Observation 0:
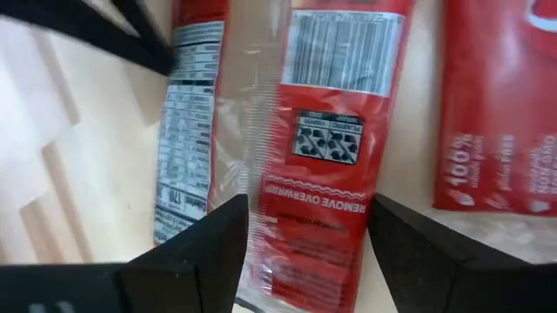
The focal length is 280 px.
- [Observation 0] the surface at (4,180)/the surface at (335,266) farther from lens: surface at (4,180)
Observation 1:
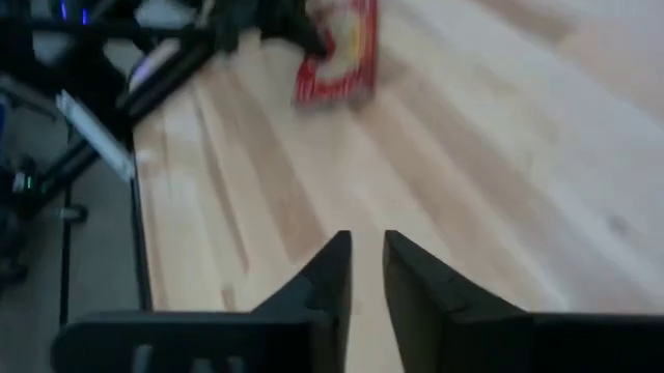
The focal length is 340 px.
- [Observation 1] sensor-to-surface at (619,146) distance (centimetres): 23.3
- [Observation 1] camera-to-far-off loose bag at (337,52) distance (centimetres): 41.8
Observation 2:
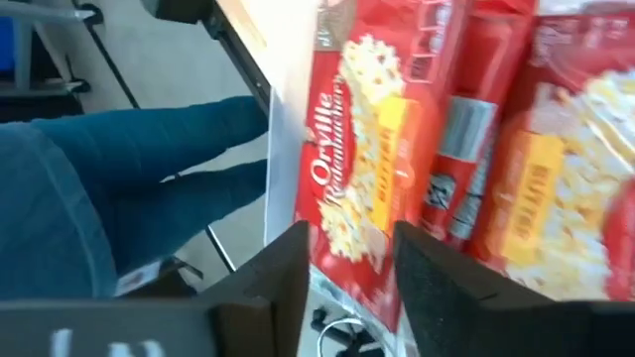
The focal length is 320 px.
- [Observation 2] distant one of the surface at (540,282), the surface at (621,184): surface at (540,282)
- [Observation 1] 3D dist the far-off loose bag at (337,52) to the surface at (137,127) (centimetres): 38.8
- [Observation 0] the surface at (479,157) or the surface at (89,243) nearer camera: surface at (479,157)
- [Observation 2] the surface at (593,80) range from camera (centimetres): 12.3
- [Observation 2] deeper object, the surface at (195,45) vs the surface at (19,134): surface at (195,45)
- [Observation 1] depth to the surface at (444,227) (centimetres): 26.8
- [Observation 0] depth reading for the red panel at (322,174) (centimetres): 9.4
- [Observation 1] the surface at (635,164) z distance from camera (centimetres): 22.5
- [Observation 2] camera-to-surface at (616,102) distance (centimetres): 12.0
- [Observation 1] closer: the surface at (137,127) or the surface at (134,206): surface at (134,206)
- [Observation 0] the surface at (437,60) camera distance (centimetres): 9.0
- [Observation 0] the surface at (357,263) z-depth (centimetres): 9.5
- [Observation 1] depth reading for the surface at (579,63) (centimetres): 27.1
